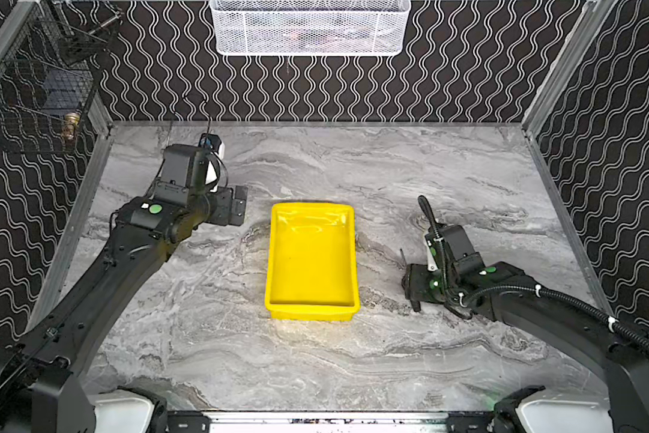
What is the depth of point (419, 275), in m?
0.815
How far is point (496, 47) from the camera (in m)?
1.087
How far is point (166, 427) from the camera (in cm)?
69.6
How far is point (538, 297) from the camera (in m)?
0.573
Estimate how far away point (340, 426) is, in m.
0.780
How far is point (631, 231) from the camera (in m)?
0.884
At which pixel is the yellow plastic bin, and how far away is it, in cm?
(312, 273), 95.7 cm
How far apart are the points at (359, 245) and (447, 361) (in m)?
0.287
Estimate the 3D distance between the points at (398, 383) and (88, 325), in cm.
59.1
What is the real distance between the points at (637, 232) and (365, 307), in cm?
54.5
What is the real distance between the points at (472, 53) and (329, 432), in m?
0.891
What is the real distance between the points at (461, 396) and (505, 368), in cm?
10.4
